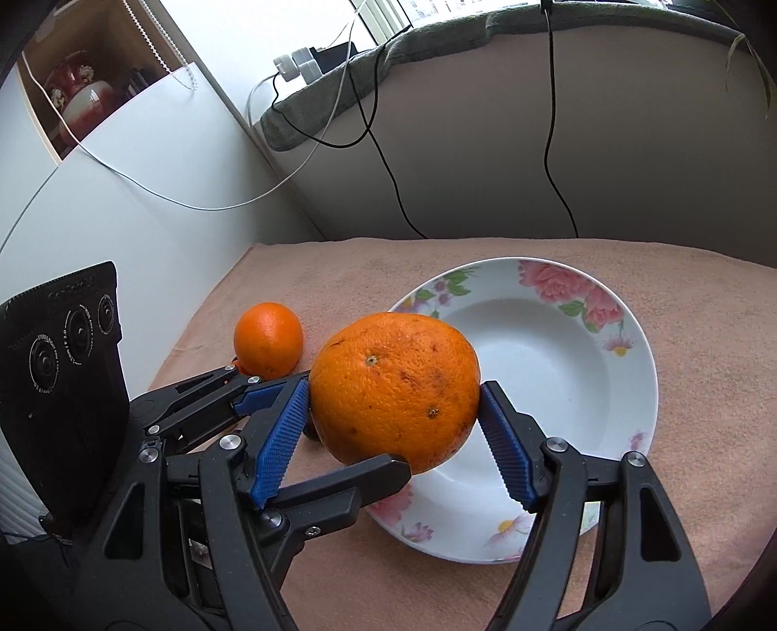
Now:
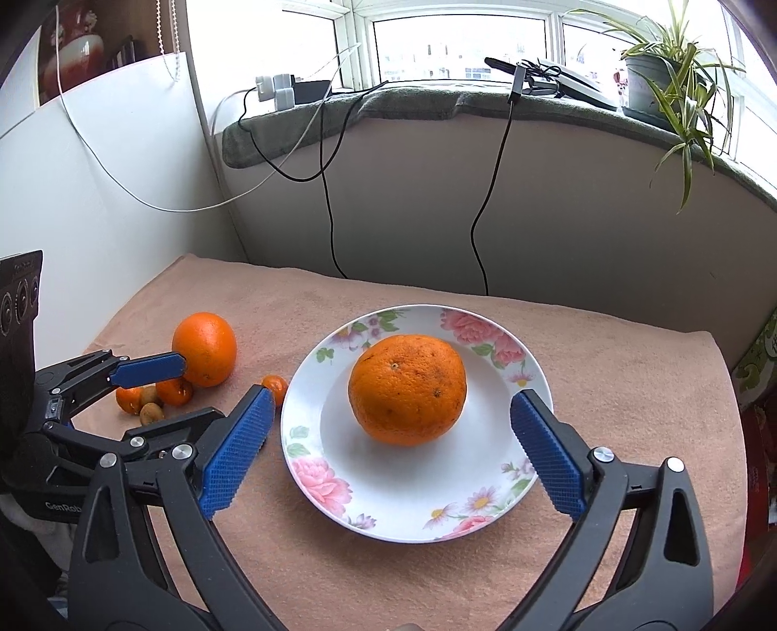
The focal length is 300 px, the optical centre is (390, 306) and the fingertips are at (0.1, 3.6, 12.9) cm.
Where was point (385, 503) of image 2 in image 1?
[450, 510]
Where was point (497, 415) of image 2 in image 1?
[590, 394]
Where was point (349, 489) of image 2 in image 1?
[409, 492]
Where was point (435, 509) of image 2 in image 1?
[504, 521]
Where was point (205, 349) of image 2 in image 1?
[264, 342]
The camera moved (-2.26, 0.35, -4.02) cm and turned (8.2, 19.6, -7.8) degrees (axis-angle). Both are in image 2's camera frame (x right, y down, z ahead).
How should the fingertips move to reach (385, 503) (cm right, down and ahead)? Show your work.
Match in image 1: (450, 510)
Lens distortion: noticeable, but triangulation still works here
With the camera's turn undone = (450, 510) rotated by (-8.2, -19.6, 7.8) degrees = (312, 582)
Parallax in y = 582 − 503 = 79 px
Pixels from centre = 582 − 306 = 276 px
Depth = (focal length × move down − pixels from centre × move ahead) / parallax = (300 × 0.35 − 276 × (-4.02)) / 79 = (105 − (-1109.52)) / 79 = 1214.52 / 79 = 15.4 cm
Right of the camera ≈ -0.3 cm
Down from the camera ≈ 12.0 cm
From the fingertips = (right, down, depth) − fingertips = (-0.3, 12.0, 15.4) − (0.1, 3.6, 12.9) = (-0.4, 8.4, 2.5) cm
Between the fingers? no
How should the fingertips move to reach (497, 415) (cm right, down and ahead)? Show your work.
Match in image 1: (590, 394)
Lens distortion: too large to triangulate
Estimated depth ≈ 18.7 cm
Right of the camera ≈ 7.3 cm
Down from the camera ≈ 7.5 cm
From the fingertips = (right, down, depth) − fingertips = (7.3, 7.5, 18.7) − (0.1, 3.6, 12.9) = (7.2, 3.9, 5.8) cm
Between the fingers? no
